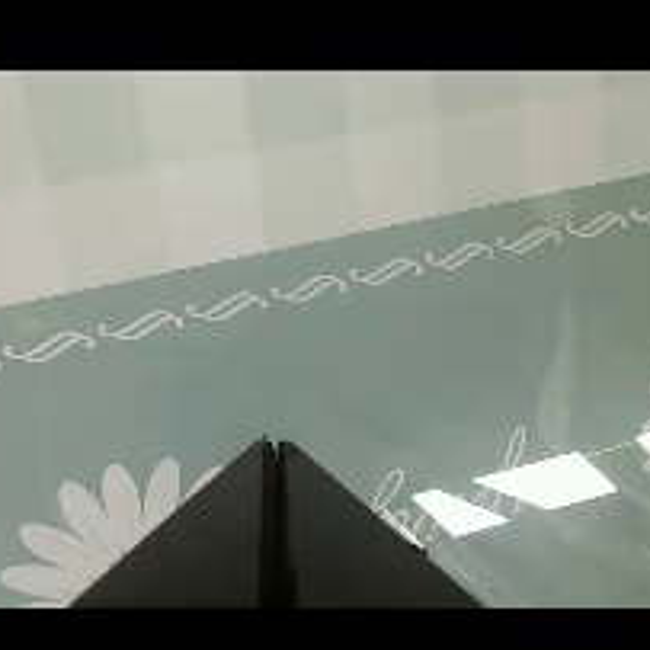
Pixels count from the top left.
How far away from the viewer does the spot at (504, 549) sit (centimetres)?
38.1 cm
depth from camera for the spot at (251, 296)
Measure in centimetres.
30.8 cm
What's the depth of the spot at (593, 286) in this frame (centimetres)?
36.5 cm
